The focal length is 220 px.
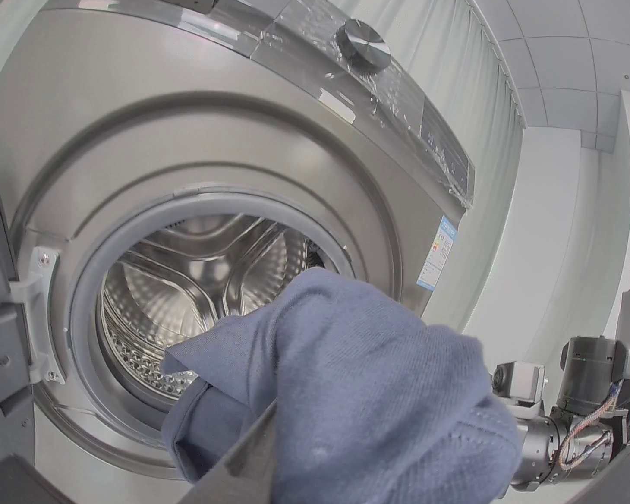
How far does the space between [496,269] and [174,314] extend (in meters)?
2.62

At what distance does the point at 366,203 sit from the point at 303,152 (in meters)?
0.09

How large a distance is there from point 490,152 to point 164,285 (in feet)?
7.21

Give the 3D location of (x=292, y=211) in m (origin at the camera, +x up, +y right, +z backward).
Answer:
(0.036, -0.020, -0.198)

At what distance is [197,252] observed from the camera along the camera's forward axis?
0.42 m

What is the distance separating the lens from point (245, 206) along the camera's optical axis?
0.18 m

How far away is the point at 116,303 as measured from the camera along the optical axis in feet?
1.16

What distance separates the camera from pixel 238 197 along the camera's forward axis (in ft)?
0.56

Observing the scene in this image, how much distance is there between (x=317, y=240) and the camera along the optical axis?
0.22 m

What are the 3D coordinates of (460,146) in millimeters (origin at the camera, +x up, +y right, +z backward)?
(173, 228, -302)

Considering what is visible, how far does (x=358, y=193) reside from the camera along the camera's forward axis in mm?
232

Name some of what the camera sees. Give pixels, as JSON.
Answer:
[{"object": "cloth", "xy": [388, 404]}]

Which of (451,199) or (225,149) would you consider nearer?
(225,149)

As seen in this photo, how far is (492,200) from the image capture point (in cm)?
160.8

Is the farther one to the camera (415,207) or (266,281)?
(266,281)

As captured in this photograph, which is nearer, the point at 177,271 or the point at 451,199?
the point at 451,199

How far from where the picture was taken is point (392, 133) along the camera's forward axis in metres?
0.22

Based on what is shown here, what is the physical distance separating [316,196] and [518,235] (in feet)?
8.60
